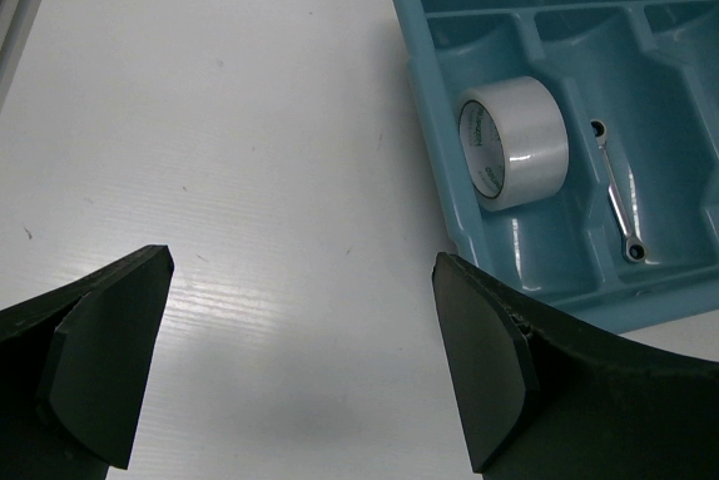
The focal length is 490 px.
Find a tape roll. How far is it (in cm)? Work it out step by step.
Location: (514, 138)
Edge pixels: (499, 83), (530, 201)
Span in pixels = sqrt((530 - 499)^2 + (201 - 83)^2) = 122 px
Actual span: about 9.1 cm
Distance from the camera = focal length * actual span / span in pixels = 490 * 9.1 / 122 = 36.5 cm
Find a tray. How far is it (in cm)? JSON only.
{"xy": [614, 30], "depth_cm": 47.3}
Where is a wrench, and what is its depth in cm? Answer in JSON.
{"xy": [634, 250], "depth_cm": 44.0}
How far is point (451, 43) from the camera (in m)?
0.449
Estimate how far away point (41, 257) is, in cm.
35.7
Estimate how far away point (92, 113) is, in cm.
39.0
